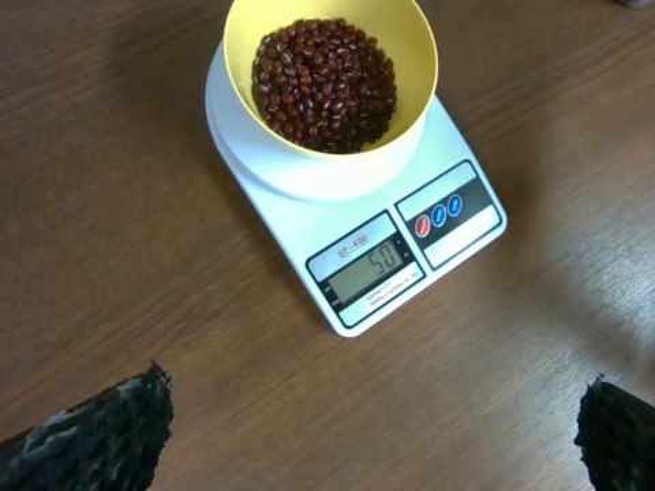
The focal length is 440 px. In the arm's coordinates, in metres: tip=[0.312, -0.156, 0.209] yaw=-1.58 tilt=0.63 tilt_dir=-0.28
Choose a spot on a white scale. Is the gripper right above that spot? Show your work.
White scale: pixel (374, 244)
Going straight down, the gripper lands at: (320, 339)
Error right in the image ~ 0.033 m
Error up in the image ~ 0.065 m
Image right, in the arm's axes = (cos(yaw), sin(yaw)) = (cos(-1.58), sin(-1.58)) = (-0.009, -1.000)
Image up, in the arm's axes = (-sin(yaw), cos(yaw)) = (1.000, -0.009)
Move = error right * image right + error up * image up = 0.033 * (-0.009, -1.000) + 0.065 * (1.000, -0.009) = (0.065, -0.034) m
Goal = tip + move = (0.312, -0.156) + (0.065, -0.034) = (0.377, -0.190) m
Distance to move = sqrt(0.065**2 + (-0.034)**2) = 0.073 m
Lined up (within 0.02 m)? 0.073 >= 0.02, so no
